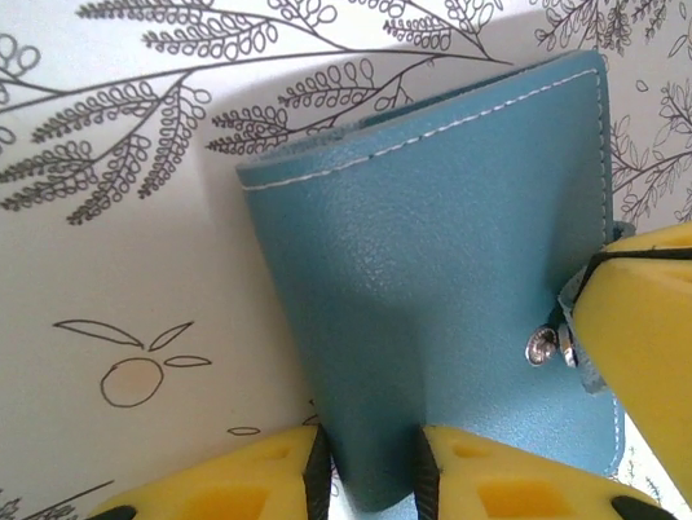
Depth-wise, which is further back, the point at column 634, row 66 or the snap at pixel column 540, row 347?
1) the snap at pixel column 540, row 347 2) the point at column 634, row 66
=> 2)
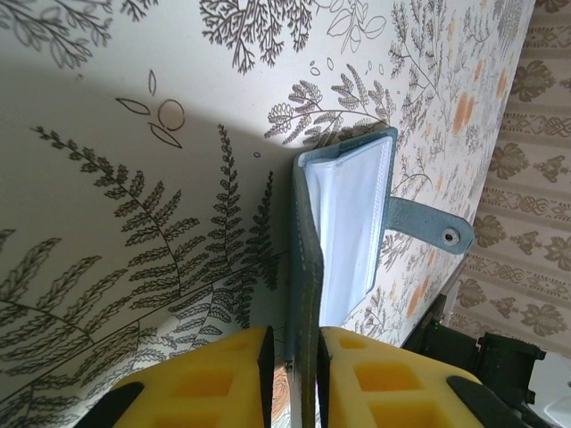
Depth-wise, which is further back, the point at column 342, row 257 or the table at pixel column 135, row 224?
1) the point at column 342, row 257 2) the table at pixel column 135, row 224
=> 1)
